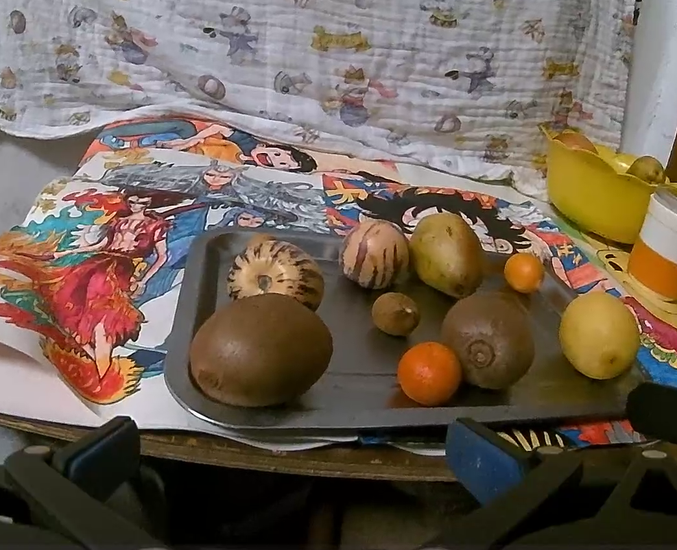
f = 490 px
[INFO] farther one between point 299,469 and point 325,181: point 325,181
[INFO] larger camera distance point 261,27 or point 507,347: point 261,27
[INFO] nearer of point 131,346 and point 272,201: point 131,346
[INFO] point 389,458 depth (from camera): 8.6 inches
[INFO] point 389,458 distance from point 299,469: 1.7 inches
